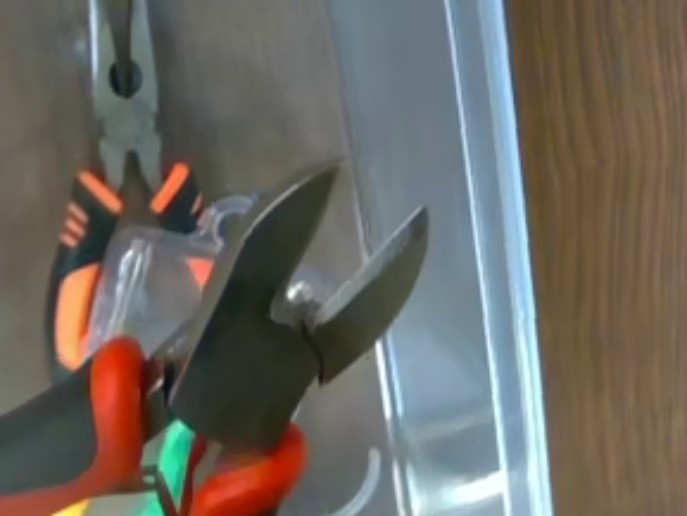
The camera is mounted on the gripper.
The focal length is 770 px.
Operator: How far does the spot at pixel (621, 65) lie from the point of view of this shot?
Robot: 11.7 inches
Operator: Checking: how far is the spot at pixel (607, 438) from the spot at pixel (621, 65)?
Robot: 5.7 inches
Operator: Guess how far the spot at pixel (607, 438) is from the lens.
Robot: 13.0 inches
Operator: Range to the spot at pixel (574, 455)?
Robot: 12.9 inches
